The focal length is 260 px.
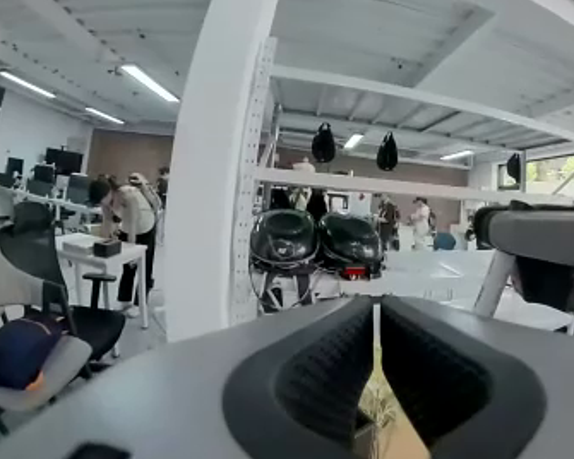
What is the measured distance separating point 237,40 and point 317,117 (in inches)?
30.83

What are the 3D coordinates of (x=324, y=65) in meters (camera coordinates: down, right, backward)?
(-1.863, 0.344, -2.578)

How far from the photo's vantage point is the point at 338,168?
16.852 feet

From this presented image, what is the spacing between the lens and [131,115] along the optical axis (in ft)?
16.318

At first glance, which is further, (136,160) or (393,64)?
(136,160)

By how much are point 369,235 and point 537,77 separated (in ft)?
9.229

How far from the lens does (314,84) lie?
996 mm

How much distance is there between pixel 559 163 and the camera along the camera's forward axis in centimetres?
313.7

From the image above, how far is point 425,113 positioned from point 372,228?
2.252 ft

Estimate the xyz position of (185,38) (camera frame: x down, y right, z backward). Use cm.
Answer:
(-194.0, -123.0, -237.5)

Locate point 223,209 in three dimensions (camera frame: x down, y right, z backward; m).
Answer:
(-0.064, -0.220, -0.935)

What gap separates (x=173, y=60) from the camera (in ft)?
9.583

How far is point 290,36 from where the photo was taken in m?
2.122

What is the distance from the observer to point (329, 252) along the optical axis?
1155 millimetres

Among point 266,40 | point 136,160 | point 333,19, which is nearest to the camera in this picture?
point 266,40

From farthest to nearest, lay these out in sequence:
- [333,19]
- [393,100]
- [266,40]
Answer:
[333,19], [393,100], [266,40]

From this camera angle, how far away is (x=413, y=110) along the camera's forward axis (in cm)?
111.8

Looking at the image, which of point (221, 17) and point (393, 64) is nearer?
point (221, 17)

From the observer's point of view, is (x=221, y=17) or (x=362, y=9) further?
(x=362, y=9)

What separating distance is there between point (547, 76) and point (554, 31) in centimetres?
127.6

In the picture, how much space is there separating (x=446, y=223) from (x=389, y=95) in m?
5.714

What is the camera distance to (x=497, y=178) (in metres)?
3.970

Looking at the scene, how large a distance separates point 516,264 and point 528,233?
0.173ft
